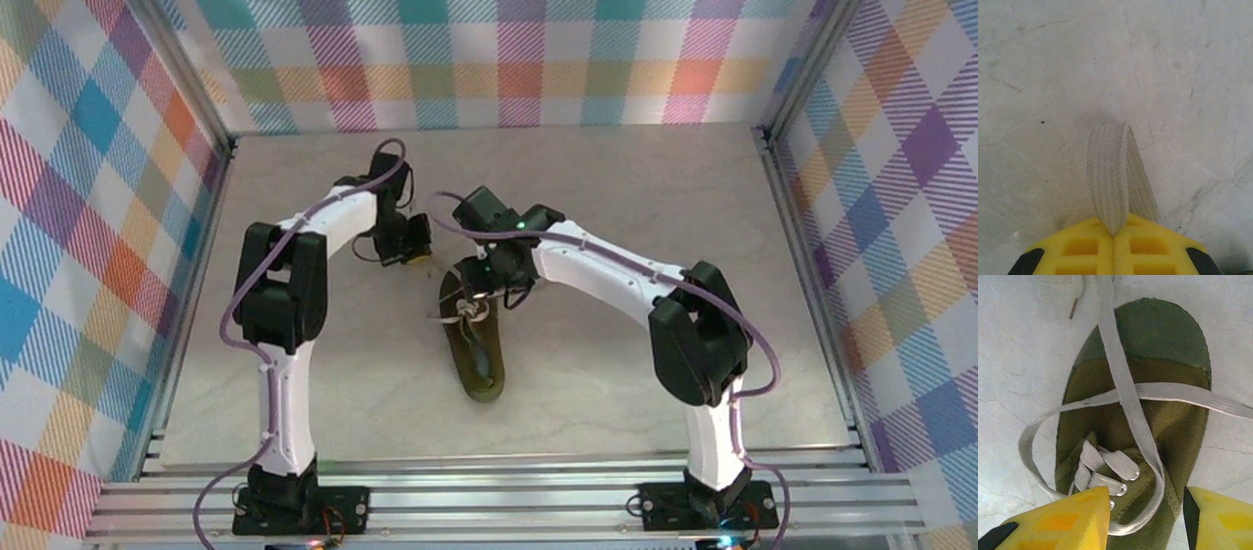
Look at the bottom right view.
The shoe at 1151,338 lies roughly 9 centimetres from the fingertips.
